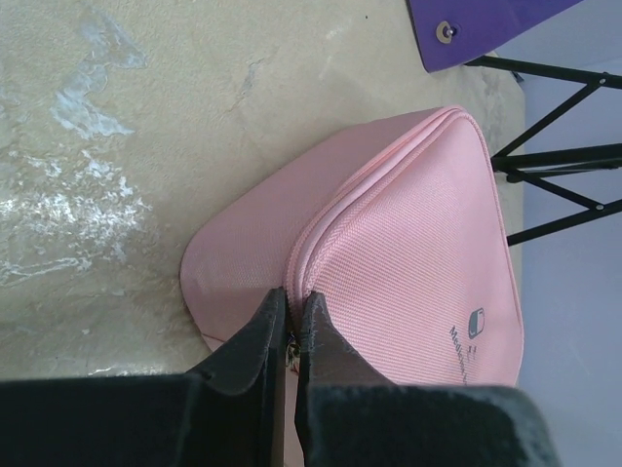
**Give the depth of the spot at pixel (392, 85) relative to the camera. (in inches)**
14.4 in

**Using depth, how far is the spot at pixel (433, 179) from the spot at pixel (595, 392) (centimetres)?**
68.4 cm

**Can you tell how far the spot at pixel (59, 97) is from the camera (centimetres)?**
16.4 cm

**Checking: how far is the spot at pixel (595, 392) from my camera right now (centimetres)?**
64.9 cm

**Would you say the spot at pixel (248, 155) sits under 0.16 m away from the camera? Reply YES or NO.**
NO

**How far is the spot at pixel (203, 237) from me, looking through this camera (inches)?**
7.6 in

